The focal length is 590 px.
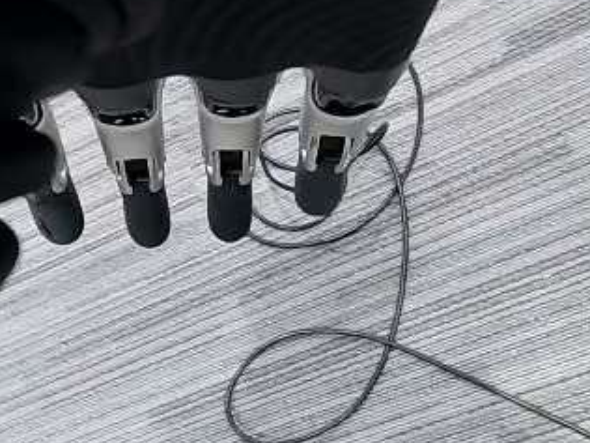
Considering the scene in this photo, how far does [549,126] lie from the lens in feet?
2.22

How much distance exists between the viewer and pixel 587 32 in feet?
2.27

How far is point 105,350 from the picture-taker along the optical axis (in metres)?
0.74

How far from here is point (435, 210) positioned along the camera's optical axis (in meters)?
0.68

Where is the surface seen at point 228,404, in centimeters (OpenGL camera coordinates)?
(-8.0, -22.0, -68.5)

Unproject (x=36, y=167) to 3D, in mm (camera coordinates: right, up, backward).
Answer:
(-45, 9, -99)

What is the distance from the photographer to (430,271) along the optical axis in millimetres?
667

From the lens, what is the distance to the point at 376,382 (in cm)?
65.2

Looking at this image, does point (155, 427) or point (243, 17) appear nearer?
point (243, 17)

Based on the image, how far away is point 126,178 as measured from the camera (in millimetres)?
198

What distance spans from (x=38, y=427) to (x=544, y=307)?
0.63m

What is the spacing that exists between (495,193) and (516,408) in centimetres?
22.6

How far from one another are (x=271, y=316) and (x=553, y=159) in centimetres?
34.6

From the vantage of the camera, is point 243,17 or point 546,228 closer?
point 243,17

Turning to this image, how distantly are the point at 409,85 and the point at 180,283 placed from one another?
1.193 feet

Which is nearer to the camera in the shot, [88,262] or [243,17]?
[243,17]

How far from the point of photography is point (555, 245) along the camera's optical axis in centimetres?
64.9

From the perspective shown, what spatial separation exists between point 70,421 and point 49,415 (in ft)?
0.11

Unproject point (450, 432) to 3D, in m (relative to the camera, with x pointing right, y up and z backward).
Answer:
(0.161, -0.221, -0.625)

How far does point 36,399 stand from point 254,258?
360 millimetres

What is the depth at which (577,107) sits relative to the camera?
26.63 inches
